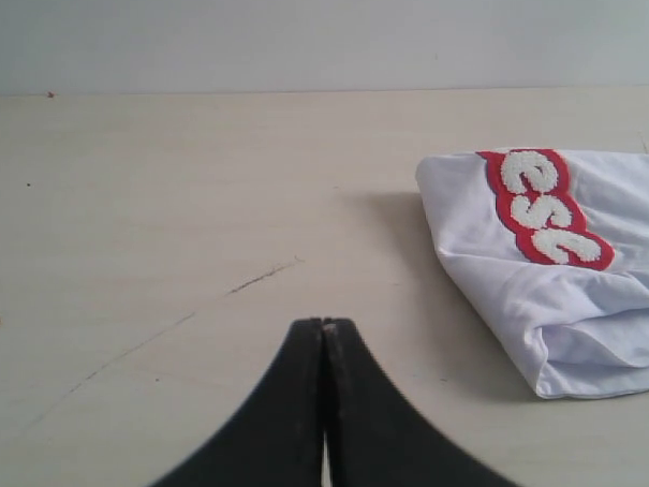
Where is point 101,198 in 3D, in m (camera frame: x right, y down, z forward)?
(-0.196, -0.039, 0.463)

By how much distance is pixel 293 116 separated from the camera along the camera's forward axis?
608 mm

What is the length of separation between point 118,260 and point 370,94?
1.288 feet

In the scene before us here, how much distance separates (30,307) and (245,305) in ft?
0.47

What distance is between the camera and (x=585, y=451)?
0.29m

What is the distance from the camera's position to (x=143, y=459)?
280 millimetres

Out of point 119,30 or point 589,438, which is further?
point 119,30

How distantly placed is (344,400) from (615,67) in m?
0.77

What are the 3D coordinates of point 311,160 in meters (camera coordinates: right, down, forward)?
(-0.013, -0.084, 0.529)

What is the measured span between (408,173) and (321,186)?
3.50 inches

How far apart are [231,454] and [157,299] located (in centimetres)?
31.7

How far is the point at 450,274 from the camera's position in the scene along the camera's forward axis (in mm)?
384

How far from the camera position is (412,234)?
0.44 metres

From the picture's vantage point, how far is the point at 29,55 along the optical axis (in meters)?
0.59

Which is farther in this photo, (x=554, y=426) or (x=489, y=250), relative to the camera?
(x=489, y=250)

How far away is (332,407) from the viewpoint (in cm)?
9.3

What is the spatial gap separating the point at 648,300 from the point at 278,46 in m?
0.47

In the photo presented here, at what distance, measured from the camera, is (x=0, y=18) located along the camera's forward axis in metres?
0.56

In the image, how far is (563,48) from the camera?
0.67m

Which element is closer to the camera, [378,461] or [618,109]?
[378,461]

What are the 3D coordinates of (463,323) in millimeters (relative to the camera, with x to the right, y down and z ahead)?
(94, 53, 360)

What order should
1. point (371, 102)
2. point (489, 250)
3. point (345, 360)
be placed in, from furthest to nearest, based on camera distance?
1. point (371, 102)
2. point (489, 250)
3. point (345, 360)

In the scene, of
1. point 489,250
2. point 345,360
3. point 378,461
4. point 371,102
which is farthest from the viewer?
point 371,102
